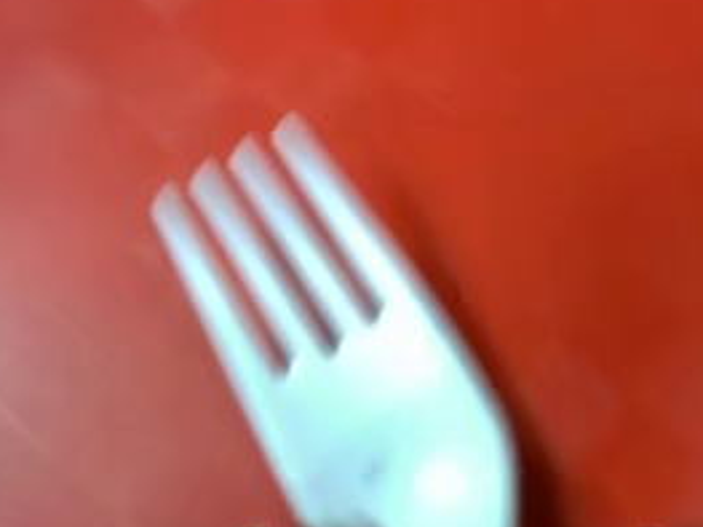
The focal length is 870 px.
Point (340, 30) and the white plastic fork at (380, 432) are 5.2 cm apart.
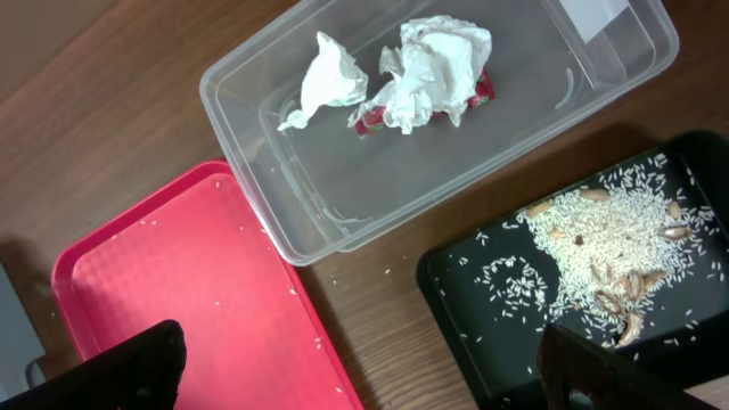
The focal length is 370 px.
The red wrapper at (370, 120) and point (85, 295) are 41.5 cm apart.
